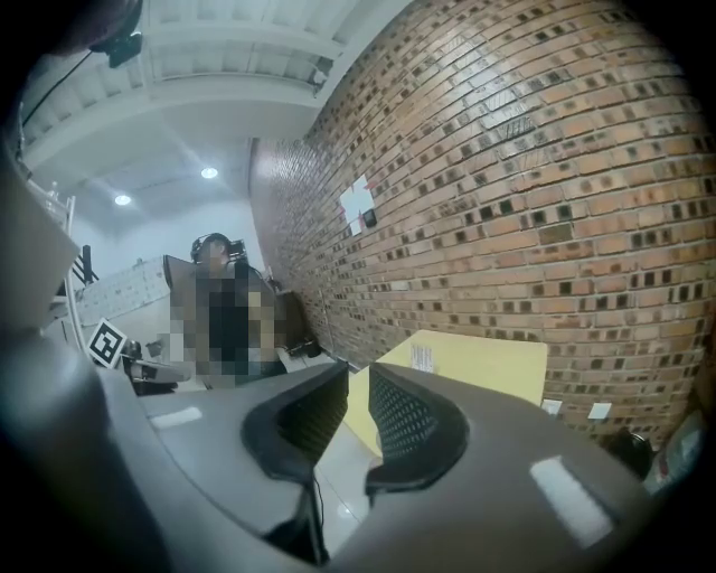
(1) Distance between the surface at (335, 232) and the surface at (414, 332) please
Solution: Roughly 0.95 m.
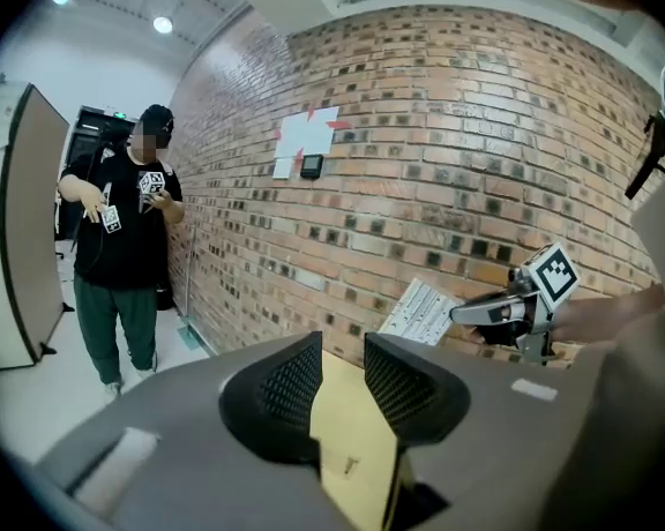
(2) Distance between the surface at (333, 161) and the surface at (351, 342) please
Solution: Roughly 0.66 m.
